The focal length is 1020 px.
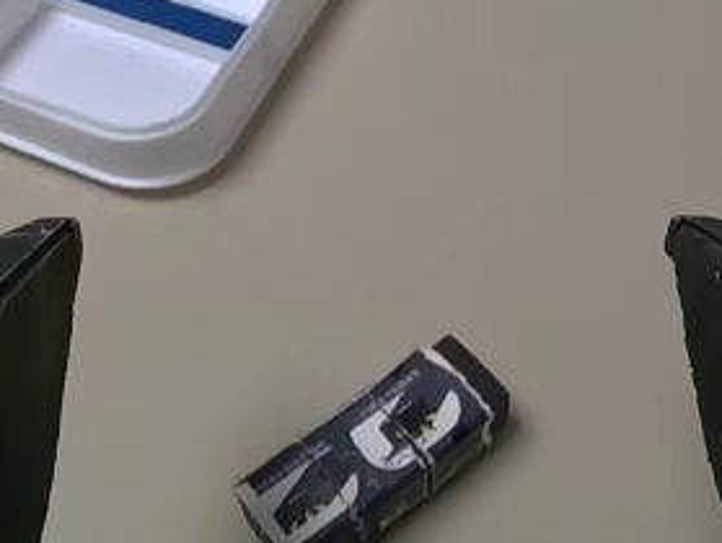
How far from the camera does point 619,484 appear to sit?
16.2 centimetres

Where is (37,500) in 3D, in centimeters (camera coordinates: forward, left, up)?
(10.4, 3.3, -2.3)

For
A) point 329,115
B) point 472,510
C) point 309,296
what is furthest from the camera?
point 329,115

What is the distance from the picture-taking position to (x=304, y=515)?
153 mm

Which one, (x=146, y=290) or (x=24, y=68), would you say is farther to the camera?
(x=24, y=68)

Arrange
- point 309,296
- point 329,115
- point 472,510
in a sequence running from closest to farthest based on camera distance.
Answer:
point 472,510 < point 309,296 < point 329,115

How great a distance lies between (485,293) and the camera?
0.593 feet

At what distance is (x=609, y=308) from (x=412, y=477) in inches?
1.87

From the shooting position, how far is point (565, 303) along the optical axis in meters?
0.179

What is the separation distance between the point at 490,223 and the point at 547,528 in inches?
2.20

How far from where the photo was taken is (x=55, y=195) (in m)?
0.197

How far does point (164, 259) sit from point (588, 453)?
0.268 feet

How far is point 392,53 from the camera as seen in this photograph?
21.2 cm

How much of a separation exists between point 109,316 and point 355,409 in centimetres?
5.1

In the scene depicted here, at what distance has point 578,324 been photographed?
0.176 metres

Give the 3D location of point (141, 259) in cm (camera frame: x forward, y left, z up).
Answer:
(18.9, 4.1, 0.2)

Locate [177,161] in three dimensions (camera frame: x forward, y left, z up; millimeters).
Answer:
(195, 36, 21)

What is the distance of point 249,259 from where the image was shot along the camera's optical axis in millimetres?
187

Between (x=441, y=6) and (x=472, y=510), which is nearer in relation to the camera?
(x=472, y=510)

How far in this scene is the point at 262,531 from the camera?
6.03 inches

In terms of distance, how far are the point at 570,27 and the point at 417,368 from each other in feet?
0.291

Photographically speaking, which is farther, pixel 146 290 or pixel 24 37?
pixel 24 37

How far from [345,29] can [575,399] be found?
0.309 ft
